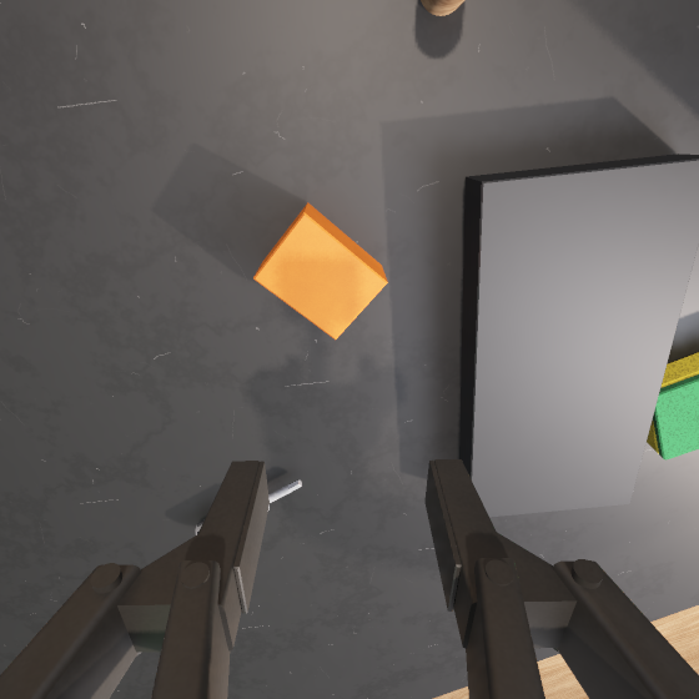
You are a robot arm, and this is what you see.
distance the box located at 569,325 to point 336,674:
47.3 cm
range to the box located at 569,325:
26.8 cm
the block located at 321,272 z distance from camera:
24.3 cm
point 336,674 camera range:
49.3 cm
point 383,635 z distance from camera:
46.3 cm
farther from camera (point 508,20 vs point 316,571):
point 316,571
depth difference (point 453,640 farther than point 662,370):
18.6 cm
